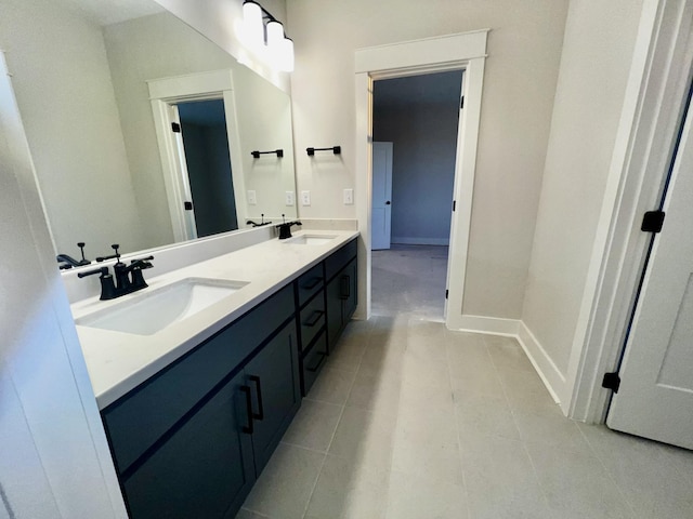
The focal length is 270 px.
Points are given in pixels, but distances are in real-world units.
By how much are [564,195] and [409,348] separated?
1397 mm

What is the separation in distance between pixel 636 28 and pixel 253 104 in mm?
1919

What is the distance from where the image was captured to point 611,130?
4.02ft

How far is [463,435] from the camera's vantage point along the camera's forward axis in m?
1.30

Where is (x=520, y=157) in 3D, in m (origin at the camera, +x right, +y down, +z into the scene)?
(1.22, -0.72, 1.89)

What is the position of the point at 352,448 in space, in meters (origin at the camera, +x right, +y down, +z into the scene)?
(0.03, 0.87, 1.24)

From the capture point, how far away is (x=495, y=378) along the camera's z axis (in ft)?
5.54

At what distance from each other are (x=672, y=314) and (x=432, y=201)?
4.45m

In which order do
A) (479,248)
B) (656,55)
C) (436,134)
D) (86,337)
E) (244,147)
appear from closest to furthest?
(86,337) → (656,55) → (244,147) → (479,248) → (436,134)

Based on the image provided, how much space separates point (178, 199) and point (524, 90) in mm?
2204

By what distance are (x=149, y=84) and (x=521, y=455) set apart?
223cm

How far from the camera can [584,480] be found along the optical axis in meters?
1.08

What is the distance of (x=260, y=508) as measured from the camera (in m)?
1.01

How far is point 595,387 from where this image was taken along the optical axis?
133 centimetres

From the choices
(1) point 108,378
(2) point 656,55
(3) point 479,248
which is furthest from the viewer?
(3) point 479,248

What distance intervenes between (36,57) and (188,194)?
622mm

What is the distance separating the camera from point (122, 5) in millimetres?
990

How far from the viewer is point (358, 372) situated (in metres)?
1.76

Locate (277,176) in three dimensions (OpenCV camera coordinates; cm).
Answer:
(-54, -65, 211)

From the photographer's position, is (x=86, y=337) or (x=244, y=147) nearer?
(x=86, y=337)

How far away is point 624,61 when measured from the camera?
3.81 ft

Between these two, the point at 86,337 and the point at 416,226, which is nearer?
the point at 86,337

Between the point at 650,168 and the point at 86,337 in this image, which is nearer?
the point at 86,337
